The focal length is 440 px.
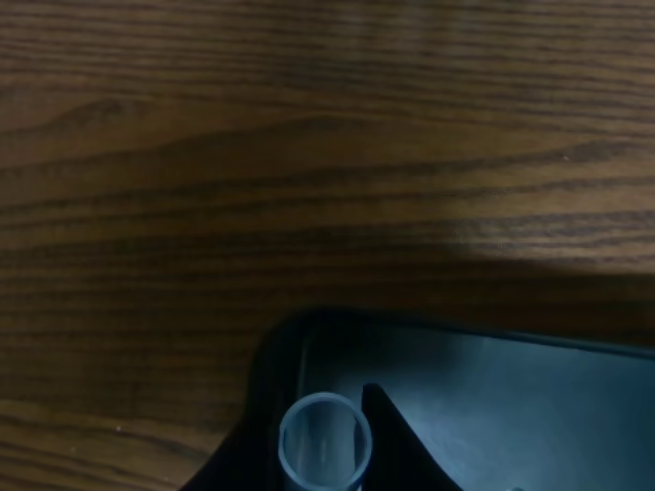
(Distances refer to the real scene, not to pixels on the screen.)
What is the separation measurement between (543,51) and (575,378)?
12.0 cm

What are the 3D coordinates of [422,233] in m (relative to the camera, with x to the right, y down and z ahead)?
(0.035, -0.004, 0.164)

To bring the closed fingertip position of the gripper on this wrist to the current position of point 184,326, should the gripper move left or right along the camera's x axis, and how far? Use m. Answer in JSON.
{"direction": "left", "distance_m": 0.053}

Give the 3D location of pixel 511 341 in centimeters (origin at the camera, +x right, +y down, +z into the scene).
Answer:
(6.6, 3.5, 15.9)

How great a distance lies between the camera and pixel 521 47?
0.539 feet

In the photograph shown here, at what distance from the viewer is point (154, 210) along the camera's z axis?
0.555 feet

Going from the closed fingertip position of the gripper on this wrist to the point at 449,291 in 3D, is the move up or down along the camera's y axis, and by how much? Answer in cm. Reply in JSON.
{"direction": "up", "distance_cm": 1.9}

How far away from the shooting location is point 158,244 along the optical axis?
169 millimetres

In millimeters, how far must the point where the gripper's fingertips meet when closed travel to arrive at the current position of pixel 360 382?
65

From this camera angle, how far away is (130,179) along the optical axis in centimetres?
17.0

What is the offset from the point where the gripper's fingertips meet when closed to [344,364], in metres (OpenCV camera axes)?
(0.007, 0.007, 0.062)

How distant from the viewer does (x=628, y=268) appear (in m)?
0.16

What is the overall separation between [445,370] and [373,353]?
0.03m

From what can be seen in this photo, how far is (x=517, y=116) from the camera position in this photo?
0.16 m

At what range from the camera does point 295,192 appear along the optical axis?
16.7 cm

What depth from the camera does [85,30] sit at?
172mm

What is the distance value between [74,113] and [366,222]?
122mm

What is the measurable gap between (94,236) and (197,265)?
4.2 cm

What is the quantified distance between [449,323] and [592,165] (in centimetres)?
7.8

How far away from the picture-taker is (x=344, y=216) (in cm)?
16.6

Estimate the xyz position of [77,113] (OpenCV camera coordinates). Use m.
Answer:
(-0.099, -0.052, 0.172)

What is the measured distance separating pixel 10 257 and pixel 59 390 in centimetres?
5.6
